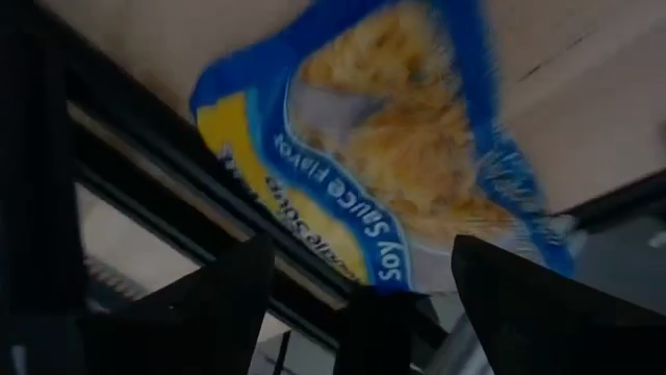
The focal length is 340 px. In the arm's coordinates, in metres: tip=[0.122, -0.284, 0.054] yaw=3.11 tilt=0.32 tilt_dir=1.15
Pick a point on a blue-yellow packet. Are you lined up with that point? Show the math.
Blue-yellow packet: pixel (346, 110)
Where the gripper would land: (370, 198)
Gap right in the image ≈ -0.010 m
Gap up in the image ≈ 0.035 m
Image right, in the arm's axes = (cos(yaw), sin(yaw)) = (cos(3.11), sin(3.11)) = (-1.000, 0.032)
Image up, in the arm's axes = (-sin(yaw), cos(yaw)) = (-0.032, -1.000)
Move = gap right × image right + gap up × image up = -0.010 × (-1.000, 0.032) + 0.035 × (-0.032, -1.000) = (0.009, -0.035) m
Target = tip + move = (0.122, -0.284) + (0.009, -0.035) = (0.131, -0.319) m
Distance to move = √(0.009² + (-0.035)²) = 0.036 m
Lined up (within 0.02 m)? 0.036 ≥ 0.02, so no
